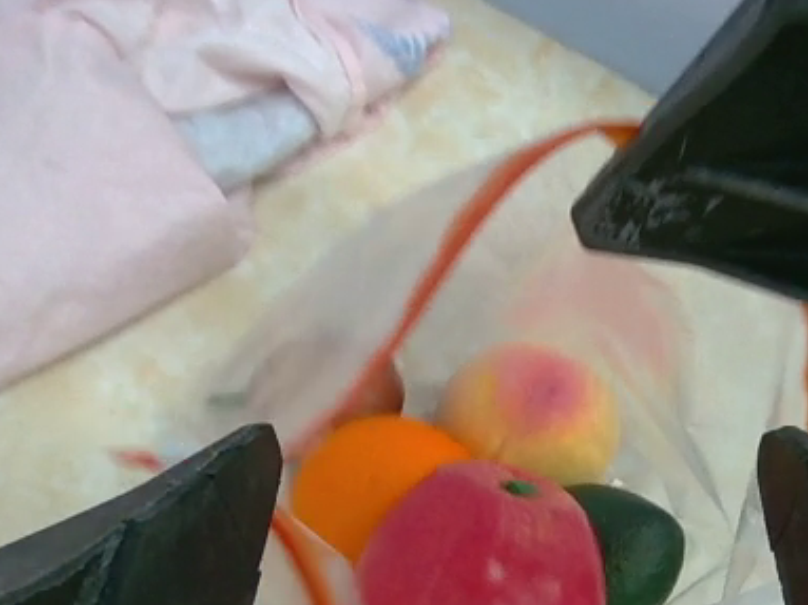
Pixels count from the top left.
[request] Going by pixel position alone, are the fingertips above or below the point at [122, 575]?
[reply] above
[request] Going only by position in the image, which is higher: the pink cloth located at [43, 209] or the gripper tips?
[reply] the pink cloth located at [43, 209]
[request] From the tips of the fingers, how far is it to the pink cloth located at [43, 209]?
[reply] 301 mm
